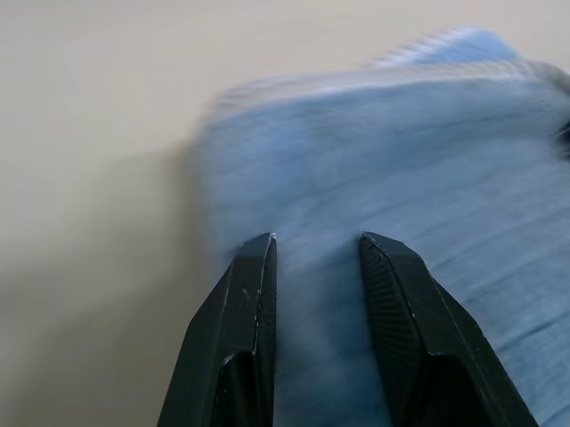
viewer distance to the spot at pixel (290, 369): 8.0 centimetres
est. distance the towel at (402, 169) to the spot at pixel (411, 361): 6.7 centimetres
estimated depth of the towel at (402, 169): 11.3 centimetres
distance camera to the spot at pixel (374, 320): 8.1 centimetres
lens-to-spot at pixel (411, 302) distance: 6.5 centimetres
